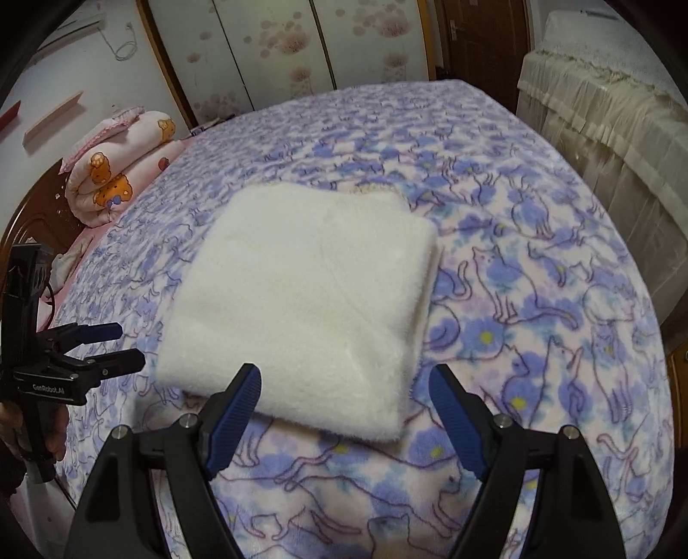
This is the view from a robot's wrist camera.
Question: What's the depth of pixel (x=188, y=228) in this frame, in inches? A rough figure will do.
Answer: ~20 inches

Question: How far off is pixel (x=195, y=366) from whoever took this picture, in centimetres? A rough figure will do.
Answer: ~21 centimetres

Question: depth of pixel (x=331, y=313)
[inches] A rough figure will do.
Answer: ~9 inches

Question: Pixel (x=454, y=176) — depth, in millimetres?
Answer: ~393 millimetres

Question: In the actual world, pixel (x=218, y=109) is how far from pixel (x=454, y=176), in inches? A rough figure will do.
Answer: ~92 inches

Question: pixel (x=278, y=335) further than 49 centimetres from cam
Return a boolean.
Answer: False

